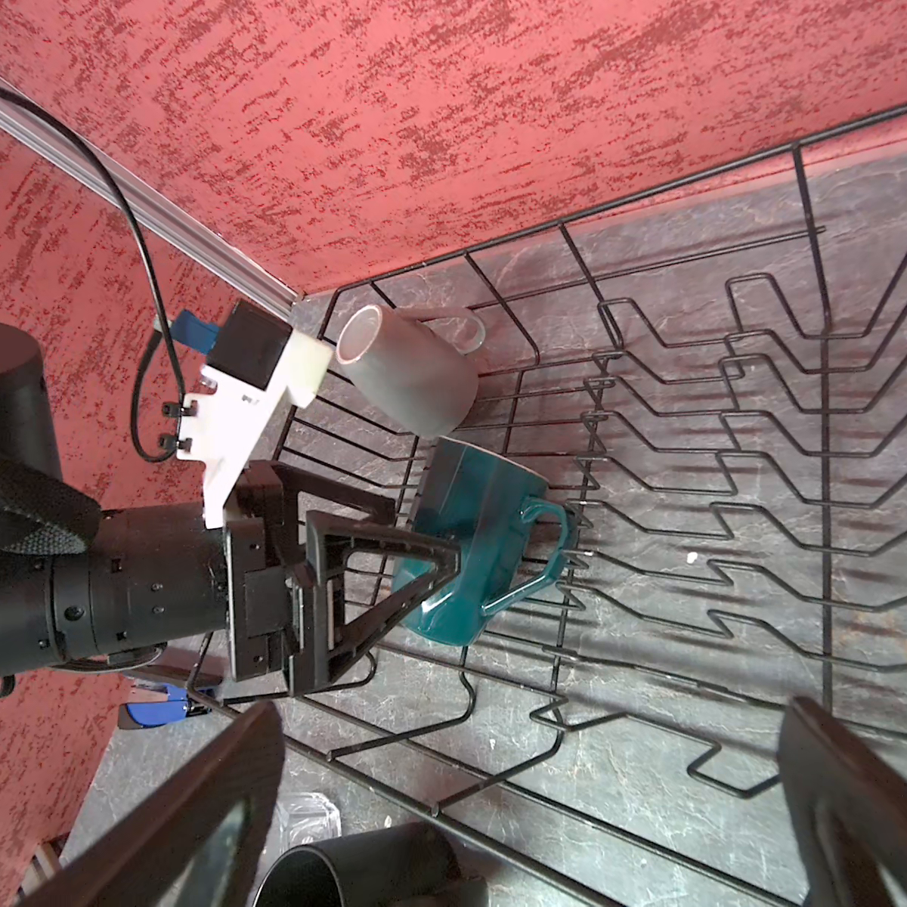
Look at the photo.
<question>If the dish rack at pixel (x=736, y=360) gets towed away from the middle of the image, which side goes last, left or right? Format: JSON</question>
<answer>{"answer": "left"}</answer>
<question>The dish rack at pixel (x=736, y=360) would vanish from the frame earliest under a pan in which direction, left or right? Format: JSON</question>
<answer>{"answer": "left"}</answer>
